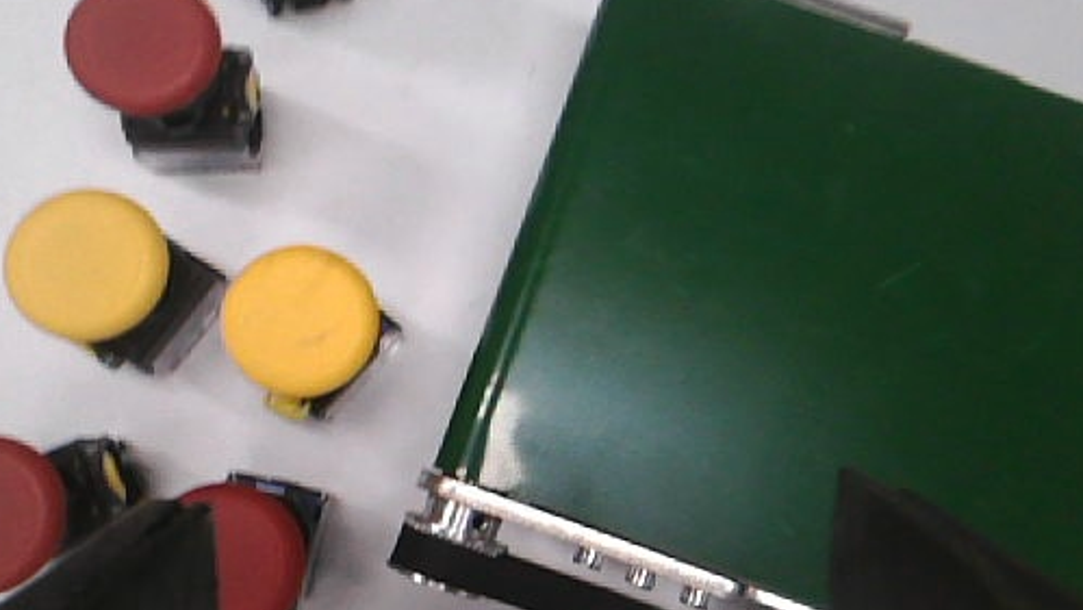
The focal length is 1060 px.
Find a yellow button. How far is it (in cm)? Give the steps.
Location: (90, 252)
Edges: (13, 232), (158, 294)
Size in the image = √((158 - 13)² + (294 - 232)²) = 158 px
True size ≈ 3.8 cm
Distance from the camera = focal length · true size / size in the image = 1060 · 3.8 / 158 = 25.5 cm
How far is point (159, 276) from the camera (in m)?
0.261
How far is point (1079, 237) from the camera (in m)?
0.278
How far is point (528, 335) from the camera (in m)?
0.266
